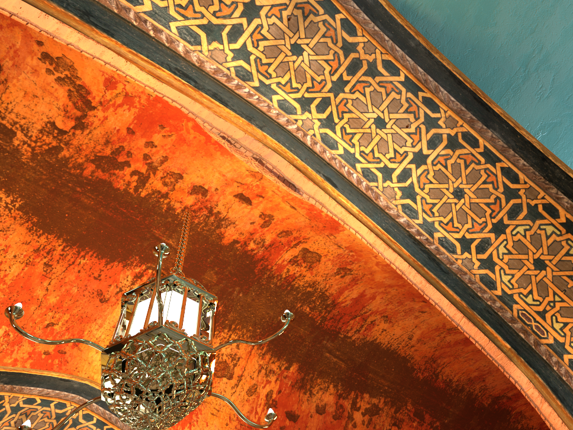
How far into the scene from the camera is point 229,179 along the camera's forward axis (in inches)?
162

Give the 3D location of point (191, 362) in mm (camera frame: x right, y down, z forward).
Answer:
(-409, 673, 2412)

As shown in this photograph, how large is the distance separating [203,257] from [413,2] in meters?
2.60

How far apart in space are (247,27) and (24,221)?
226 cm

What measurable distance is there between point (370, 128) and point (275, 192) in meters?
1.07

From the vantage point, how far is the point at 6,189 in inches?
160

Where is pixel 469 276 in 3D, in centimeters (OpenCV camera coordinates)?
(118, 40, 311)

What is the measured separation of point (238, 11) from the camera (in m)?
2.83

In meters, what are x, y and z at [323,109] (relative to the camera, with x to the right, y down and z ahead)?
(0.23, -0.67, 3.27)

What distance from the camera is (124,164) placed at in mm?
4179

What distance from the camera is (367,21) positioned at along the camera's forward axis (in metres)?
3.09

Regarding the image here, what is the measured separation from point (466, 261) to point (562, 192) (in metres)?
0.74

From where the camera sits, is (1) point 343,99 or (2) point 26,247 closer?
(1) point 343,99

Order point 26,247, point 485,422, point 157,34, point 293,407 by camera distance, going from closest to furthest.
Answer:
point 157,34
point 26,247
point 293,407
point 485,422

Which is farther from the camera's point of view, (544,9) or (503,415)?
(503,415)

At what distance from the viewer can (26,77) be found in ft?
12.7

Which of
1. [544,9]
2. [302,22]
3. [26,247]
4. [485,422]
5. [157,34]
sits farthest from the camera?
[485,422]

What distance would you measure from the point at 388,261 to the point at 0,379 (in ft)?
8.35

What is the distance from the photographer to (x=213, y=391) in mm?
4314

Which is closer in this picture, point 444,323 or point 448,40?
point 448,40

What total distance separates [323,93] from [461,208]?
1148 millimetres

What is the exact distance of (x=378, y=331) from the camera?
16.5 feet

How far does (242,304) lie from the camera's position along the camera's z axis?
464 cm
